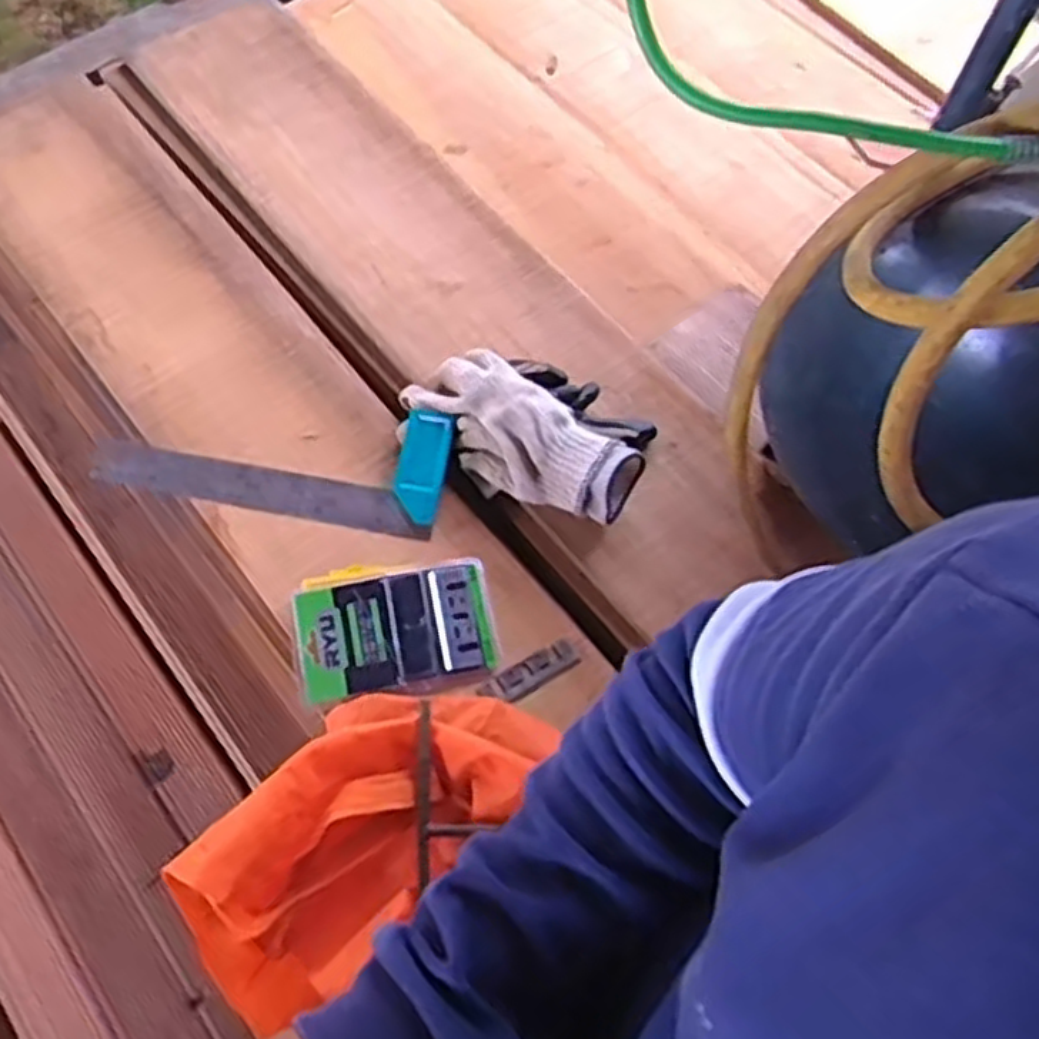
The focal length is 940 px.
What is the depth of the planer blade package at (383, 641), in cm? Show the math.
Edges: (296, 644), (493, 616)
Real size ≈ 15.6 cm
Size in the image = sqrt((493 - 296)^2 + (644 - 616)^2) = 199 px
Distance from the camera = focal length * real size / size in the image = 940 * 15.6 / 199 = 73.7 cm
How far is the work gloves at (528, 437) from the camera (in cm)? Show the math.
Edges: (402, 391), (632, 494)
Real size ≈ 21.4 cm
Size in the image = sqrt((632 - 402)^2 + (494 - 391)^2) = 252 px
Distance from the camera = focal length * real size / size in the image = 940 * 21.4 / 252 = 79.8 cm
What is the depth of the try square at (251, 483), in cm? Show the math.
Edges: (98, 447), (439, 504)
Real size ≈ 29.7 cm
Size in the image = sqrt((439 - 98)^2 + (504 - 447)^2) = 346 px
Distance from the camera = focal length * real size / size in the image = 940 * 29.7 / 346 = 80.7 cm
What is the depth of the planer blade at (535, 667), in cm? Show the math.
Edges: (479, 694), (574, 644)
Real size ≈ 8.4 cm
Size in the image = sqrt((574 - 479)^2 + (694 - 644)^2) = 107 px
Distance from the camera = focal length * real size / size in the image = 940 * 8.4 / 107 = 73.8 cm
